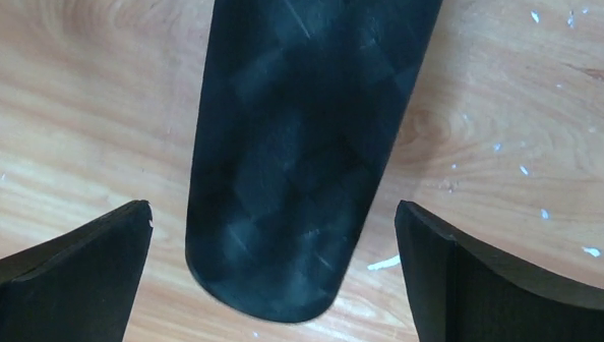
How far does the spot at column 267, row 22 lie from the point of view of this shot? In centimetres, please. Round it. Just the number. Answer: 11
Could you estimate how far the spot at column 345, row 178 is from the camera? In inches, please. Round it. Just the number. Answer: 5
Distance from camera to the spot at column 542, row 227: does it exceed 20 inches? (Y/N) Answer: N
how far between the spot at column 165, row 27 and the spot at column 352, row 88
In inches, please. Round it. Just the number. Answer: 3
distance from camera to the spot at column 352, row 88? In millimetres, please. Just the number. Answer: 119
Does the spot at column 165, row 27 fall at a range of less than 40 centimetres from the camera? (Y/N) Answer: Y
